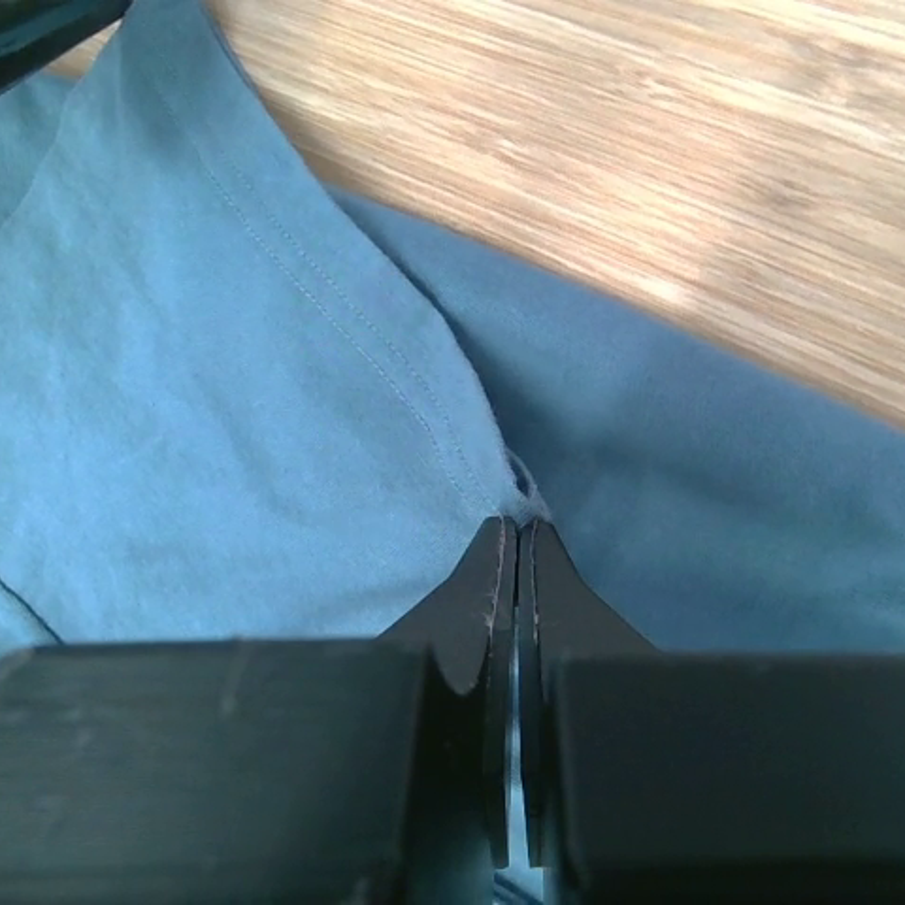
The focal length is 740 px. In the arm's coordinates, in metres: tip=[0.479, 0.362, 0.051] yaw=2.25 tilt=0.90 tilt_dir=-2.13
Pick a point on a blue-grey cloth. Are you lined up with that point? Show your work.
Blue-grey cloth: at (238, 396)
Where the gripper would land if lowered vertically: (558, 526)
Error right in the picture ≈ -0.091 m
Error up in the picture ≈ 0.030 m
Picture right, in the arm's axes = (cos(yaw), sin(yaw)) = (cos(2.25), sin(2.25)) = (-0.628, 0.778)
Picture up, in the arm's axes = (-sin(yaw), cos(yaw)) = (-0.778, -0.628)
Move = error right × picture right + error up × picture up = -0.091 × (-0.628, 0.778) + 0.030 × (-0.778, -0.628) = (0.034, -0.090) m
Goal = tip + move = (0.479, 0.362) + (0.034, -0.090) = (0.513, 0.272) m
Distance to move = √(0.034² + (-0.090)²) = 0.096 m
Lined up (within 0.02 m)? 0.096 ≥ 0.02, so no
